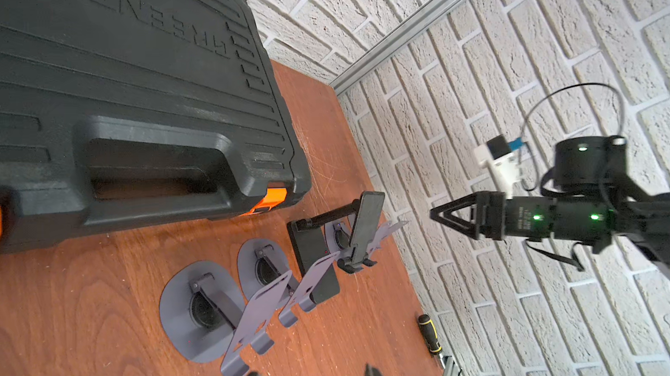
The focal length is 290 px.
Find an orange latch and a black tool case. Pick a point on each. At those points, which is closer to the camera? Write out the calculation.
Orange latch: pixel (275, 196), depth ≈ 31.0 cm
Black tool case: pixel (102, 115), depth ≈ 18.4 cm
Depths: 18.4 < 31.0
Closer: black tool case
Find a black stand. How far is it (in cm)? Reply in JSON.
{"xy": [306, 233], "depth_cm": 42.6}
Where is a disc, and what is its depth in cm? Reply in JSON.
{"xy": [198, 330], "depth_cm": 26.0}
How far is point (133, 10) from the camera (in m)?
0.232
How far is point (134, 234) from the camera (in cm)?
24.8
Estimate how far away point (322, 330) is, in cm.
38.8
